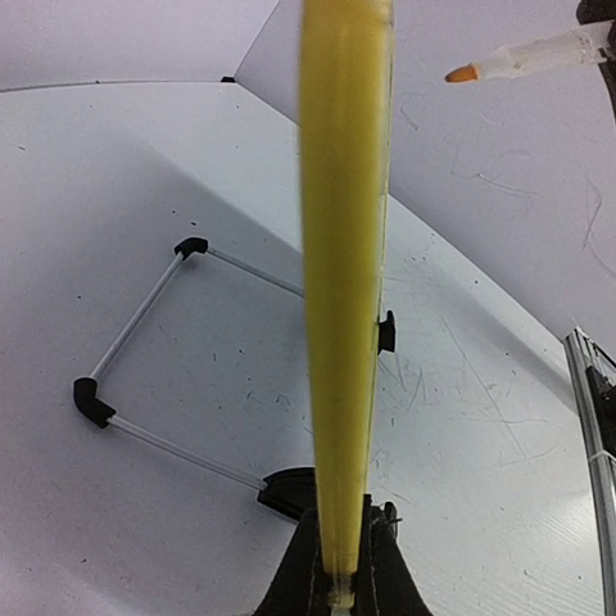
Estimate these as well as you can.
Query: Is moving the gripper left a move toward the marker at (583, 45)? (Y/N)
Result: N
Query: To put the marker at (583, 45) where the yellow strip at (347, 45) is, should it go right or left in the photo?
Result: Left
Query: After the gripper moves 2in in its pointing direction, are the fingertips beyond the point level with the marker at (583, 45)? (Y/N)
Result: Y
